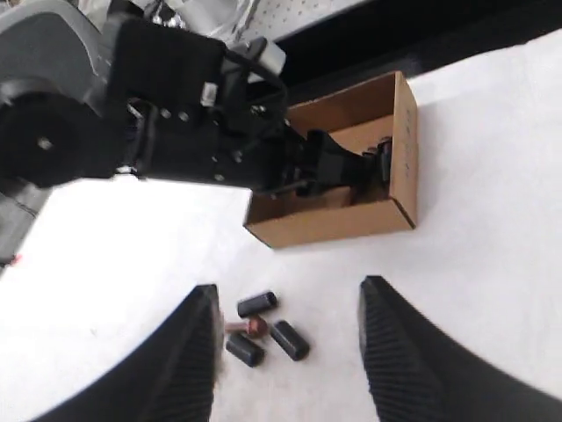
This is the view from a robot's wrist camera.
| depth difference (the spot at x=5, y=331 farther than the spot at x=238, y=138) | 28.3cm |
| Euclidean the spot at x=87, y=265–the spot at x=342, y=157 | 41.0cm |
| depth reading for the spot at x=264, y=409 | 33.5cm |
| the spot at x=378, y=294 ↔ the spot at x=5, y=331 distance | 65.8cm |
